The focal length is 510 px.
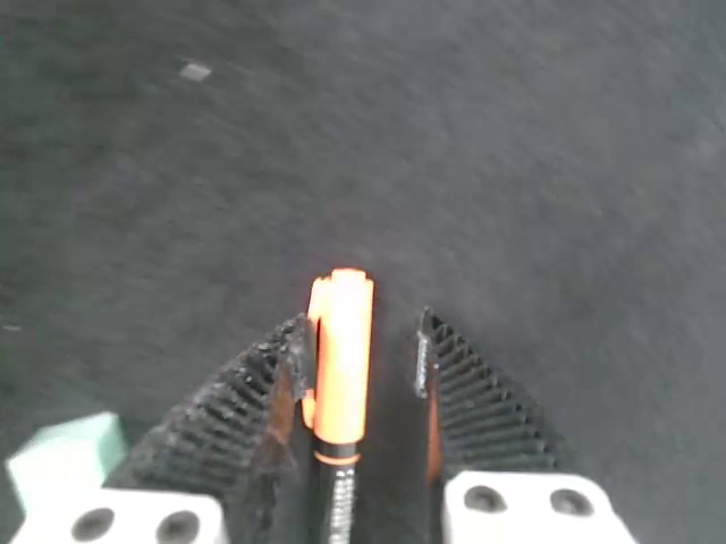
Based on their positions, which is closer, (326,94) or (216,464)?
(216,464)

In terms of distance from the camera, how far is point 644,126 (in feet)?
0.492

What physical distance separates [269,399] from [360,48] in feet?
0.297

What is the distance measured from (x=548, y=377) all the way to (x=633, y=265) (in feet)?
0.139

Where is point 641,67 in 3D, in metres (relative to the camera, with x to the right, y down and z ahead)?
(0.081, -0.057, 0.147)

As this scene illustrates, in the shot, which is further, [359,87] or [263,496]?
[359,87]

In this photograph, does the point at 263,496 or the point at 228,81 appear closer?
the point at 263,496

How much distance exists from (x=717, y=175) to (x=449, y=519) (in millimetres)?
142

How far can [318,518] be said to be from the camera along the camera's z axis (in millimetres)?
128

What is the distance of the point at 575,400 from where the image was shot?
156 mm

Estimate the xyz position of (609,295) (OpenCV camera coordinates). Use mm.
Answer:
(76, 8, 154)

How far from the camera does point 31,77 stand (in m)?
0.120

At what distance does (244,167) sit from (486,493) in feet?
0.305

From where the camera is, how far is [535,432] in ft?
0.304

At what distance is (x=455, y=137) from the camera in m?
0.140

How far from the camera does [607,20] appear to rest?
0.472ft

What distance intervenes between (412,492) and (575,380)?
0.059 m

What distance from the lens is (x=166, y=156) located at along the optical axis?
0.417 feet

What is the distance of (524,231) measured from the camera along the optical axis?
0.482 ft

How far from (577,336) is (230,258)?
10.3 cm

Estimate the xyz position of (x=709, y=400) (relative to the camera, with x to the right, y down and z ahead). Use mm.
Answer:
(113, 43, 165)
